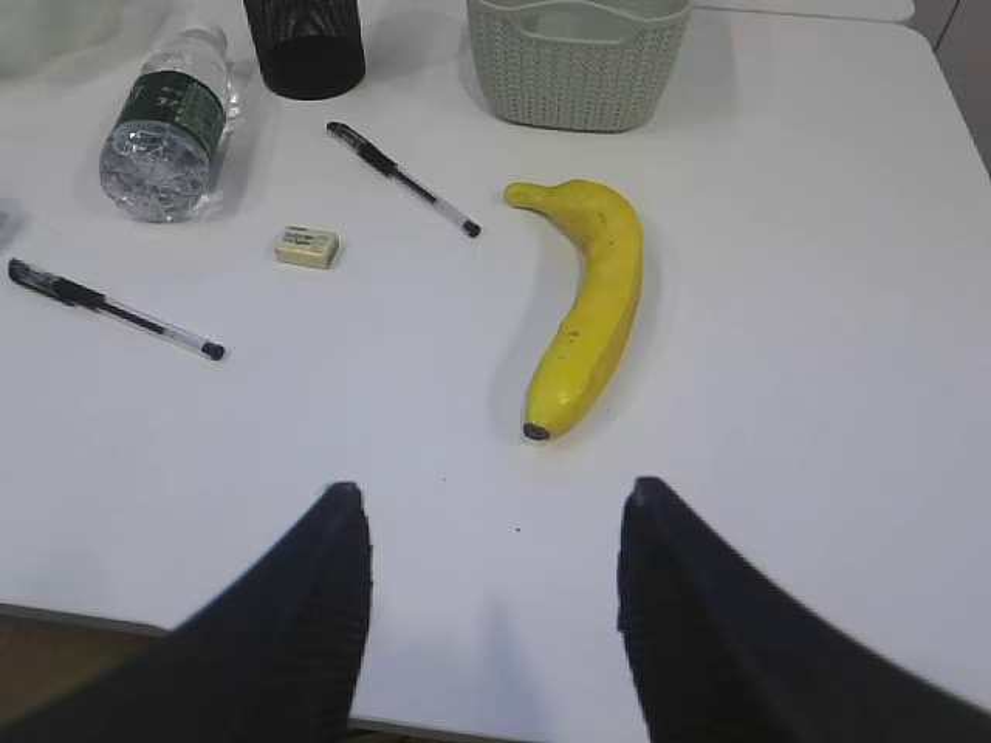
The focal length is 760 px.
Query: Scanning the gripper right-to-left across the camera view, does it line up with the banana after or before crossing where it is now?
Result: before
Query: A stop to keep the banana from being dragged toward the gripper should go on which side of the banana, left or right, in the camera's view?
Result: left
